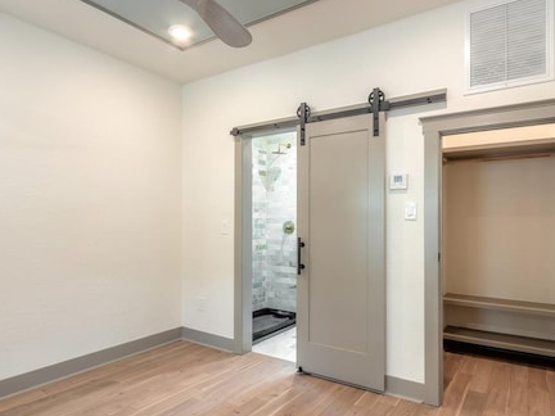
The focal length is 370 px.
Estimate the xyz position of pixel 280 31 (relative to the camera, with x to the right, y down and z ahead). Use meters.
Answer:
(0.02, -1.49, 3.14)

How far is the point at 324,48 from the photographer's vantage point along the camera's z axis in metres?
3.39

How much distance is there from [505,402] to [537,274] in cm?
160

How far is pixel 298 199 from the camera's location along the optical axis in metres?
3.47

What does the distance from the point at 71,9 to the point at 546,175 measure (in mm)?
4596

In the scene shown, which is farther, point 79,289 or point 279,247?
point 279,247

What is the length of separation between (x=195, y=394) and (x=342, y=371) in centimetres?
124

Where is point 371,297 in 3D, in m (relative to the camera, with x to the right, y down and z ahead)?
(0.76, 0.73, 3.05)

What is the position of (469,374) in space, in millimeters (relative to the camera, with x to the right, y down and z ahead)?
(1724, 1506, 3433)

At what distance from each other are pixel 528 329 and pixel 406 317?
190 cm

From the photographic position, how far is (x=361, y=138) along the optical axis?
316 cm

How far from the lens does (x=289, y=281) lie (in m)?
5.36

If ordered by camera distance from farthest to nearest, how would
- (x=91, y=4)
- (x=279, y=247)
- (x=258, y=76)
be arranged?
(x=279, y=247) > (x=258, y=76) > (x=91, y=4)

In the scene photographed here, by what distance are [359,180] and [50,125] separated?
2667mm

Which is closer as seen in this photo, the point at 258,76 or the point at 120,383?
the point at 120,383

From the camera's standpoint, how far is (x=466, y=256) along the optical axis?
429 centimetres

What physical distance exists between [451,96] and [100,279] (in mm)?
3357

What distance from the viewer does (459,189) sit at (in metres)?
4.34

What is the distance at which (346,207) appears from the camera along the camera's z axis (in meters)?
3.22

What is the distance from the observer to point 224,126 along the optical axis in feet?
13.1

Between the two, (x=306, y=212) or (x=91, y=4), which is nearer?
(x=91, y=4)

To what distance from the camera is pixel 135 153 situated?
12.3ft

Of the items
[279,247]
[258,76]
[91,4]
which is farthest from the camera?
[279,247]
